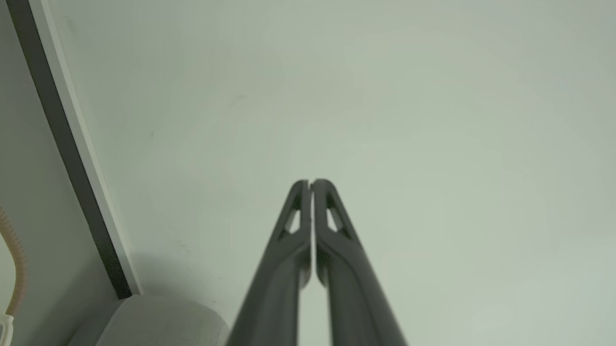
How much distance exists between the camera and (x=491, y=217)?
729 mm

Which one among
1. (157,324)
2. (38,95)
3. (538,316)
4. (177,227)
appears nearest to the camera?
(38,95)

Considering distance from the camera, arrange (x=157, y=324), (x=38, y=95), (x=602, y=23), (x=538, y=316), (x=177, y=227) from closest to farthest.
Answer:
(x=602, y=23) → (x=38, y=95) → (x=157, y=324) → (x=177, y=227) → (x=538, y=316)

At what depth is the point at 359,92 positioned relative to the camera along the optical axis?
1.943ft

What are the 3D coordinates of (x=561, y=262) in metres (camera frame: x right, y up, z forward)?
(0.611, -0.217, 0.783)

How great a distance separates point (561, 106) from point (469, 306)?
562 mm

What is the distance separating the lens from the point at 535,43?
1.778ft

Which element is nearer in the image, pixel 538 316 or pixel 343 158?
pixel 343 158

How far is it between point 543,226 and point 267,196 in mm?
622

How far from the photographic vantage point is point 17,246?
38.9cm

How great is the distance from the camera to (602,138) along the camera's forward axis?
0.622 metres

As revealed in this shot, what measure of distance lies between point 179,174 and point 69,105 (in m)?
0.237

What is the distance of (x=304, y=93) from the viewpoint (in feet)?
1.948

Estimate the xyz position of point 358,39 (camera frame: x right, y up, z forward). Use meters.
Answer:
(0.085, 0.227, 0.546)

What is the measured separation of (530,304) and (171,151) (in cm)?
97.4

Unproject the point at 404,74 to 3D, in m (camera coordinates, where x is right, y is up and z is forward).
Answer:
(0.169, 0.175, 0.575)

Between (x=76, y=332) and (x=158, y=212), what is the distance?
290 mm

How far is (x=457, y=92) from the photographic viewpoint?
1.935 ft

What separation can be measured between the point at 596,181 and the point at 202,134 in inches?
32.06

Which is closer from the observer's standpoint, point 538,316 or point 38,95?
point 38,95

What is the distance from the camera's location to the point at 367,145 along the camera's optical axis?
64.8 centimetres

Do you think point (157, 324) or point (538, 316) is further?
point (538, 316)

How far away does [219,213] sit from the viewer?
0.736 m
